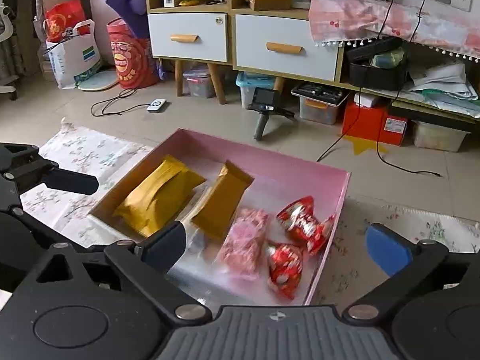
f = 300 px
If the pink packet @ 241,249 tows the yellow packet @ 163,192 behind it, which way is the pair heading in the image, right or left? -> right
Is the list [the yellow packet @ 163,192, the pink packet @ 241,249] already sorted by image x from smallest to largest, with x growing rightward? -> yes
